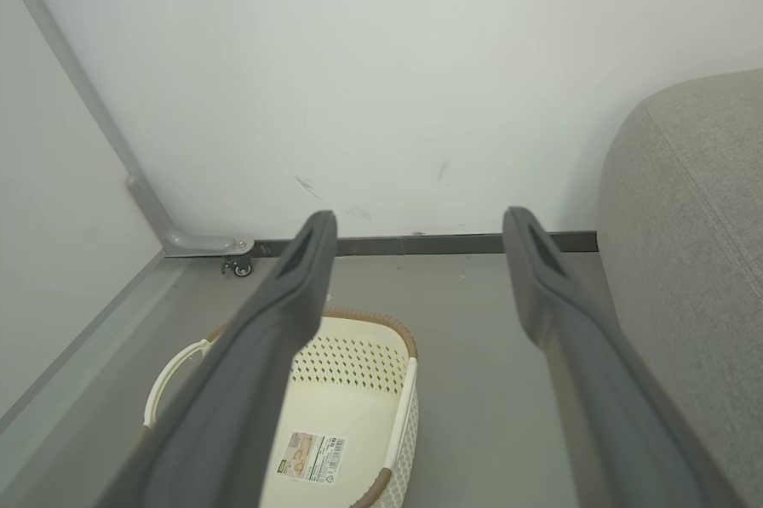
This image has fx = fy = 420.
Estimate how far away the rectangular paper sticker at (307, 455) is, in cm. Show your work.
Physical size ≈ 7.6 cm
Edges: (284, 451), (340, 462)
Apparent size = √((340 − 284)² + (462 − 451)²) = 57 px
Distance from the camera = focal length × physical size ÷ apparent size = 420 × 7.6 ÷ 57 = 56.0 cm
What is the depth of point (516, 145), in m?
0.620
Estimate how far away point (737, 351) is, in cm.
24.4
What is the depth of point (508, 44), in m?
0.536
